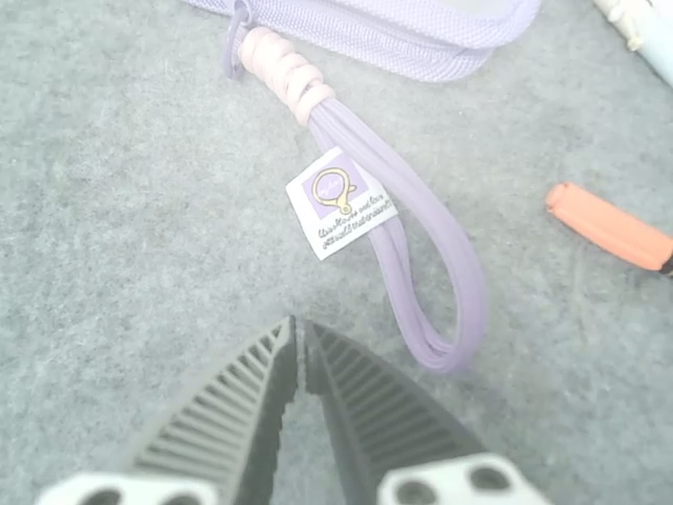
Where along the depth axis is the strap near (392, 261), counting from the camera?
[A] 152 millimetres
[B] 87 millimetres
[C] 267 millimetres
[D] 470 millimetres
A
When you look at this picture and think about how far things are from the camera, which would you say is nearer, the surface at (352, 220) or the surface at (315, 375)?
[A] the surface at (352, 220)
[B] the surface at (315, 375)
B
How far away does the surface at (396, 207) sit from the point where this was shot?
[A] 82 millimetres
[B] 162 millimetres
B
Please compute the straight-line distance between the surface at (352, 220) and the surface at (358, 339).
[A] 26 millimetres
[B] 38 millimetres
B
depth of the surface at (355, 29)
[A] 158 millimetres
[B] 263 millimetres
A
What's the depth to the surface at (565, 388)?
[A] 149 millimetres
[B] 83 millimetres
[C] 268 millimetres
A
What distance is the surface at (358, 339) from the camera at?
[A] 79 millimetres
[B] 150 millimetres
B
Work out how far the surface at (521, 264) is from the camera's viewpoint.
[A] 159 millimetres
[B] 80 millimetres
A
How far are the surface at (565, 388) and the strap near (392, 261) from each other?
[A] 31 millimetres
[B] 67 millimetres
B
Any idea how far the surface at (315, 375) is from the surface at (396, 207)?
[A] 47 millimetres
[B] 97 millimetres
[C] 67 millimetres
C
